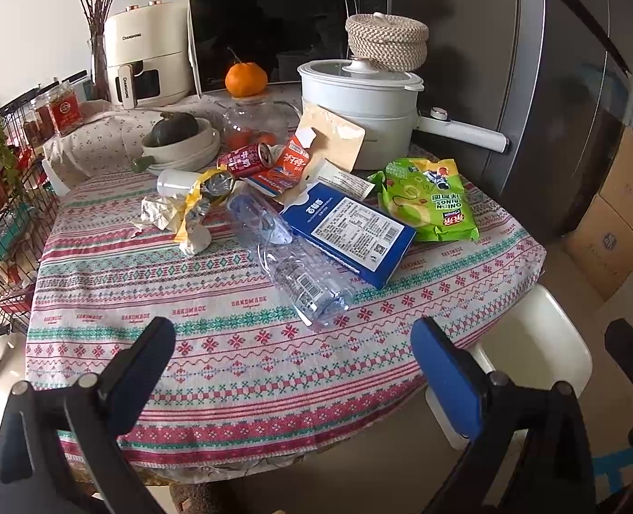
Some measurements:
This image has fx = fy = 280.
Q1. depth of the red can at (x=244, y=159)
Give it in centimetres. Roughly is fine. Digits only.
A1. 44

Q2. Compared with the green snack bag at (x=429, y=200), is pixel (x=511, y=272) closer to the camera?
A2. Yes.

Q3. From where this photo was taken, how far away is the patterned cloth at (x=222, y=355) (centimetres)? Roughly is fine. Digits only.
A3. 26

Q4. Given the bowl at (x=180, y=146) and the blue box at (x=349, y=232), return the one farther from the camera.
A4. bowl

